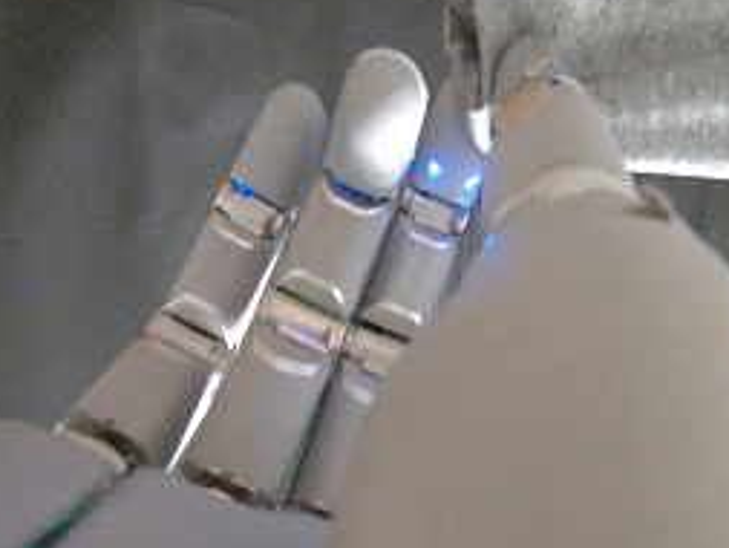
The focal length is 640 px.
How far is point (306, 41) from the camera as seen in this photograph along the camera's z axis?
1.232 ft

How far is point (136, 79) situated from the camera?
14.01 inches

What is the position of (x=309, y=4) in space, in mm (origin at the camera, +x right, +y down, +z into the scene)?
(-30, -135, 372)

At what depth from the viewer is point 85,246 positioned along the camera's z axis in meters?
0.364

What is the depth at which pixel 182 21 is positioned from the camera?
0.357 meters

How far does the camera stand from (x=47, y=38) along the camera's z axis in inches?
13.42

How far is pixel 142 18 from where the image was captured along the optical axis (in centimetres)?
35.2

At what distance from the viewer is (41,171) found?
351 mm

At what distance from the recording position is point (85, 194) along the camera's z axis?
35.9 cm

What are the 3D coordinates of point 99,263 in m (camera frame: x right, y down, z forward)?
(-0.150, -0.003, 0.368)

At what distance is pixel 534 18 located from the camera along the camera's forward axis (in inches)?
5.10

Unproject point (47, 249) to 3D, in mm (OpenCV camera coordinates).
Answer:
(-174, -10, 359)
